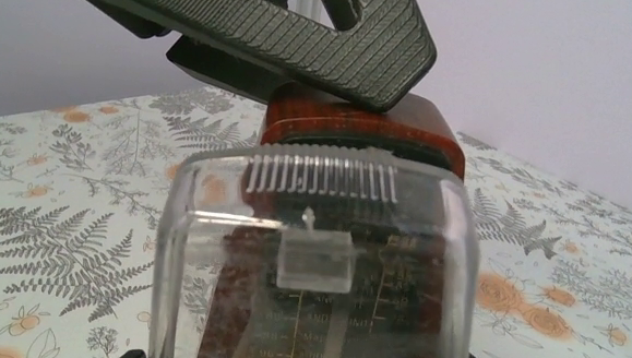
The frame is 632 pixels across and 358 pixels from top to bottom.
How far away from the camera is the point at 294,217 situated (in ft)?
0.215

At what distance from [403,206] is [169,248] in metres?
0.034

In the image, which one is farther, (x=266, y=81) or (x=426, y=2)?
(x=426, y=2)

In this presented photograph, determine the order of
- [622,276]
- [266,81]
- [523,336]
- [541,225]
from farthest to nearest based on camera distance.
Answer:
[541,225] > [622,276] > [523,336] > [266,81]

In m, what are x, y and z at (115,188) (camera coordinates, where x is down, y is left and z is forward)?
(0.008, 0.180, 0.409)

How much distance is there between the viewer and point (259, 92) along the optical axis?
0.146 metres

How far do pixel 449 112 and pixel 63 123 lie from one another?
19.07 inches

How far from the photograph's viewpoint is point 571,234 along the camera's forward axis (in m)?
0.456

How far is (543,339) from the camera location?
1.067 feet

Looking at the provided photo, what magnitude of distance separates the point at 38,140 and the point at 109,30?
19.6 cm

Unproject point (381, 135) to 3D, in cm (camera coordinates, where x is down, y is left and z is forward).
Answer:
(-0.8, -1.2, 8.5)

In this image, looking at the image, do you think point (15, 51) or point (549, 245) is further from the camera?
point (15, 51)

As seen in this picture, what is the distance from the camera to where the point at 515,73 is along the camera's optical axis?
1.908ft

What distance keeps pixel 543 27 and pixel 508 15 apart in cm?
4.4

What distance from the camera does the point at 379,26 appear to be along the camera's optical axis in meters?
0.087

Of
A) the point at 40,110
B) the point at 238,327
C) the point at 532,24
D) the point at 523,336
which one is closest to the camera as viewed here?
the point at 238,327

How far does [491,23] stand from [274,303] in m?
0.601

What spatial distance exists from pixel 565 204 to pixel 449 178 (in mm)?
501

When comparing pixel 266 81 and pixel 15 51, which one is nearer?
pixel 266 81

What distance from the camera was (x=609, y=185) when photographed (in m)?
0.532

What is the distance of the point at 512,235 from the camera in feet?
1.444

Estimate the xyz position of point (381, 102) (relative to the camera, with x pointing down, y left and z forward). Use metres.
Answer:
(-0.014, -0.012, 0.088)

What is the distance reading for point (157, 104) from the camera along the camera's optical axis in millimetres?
586
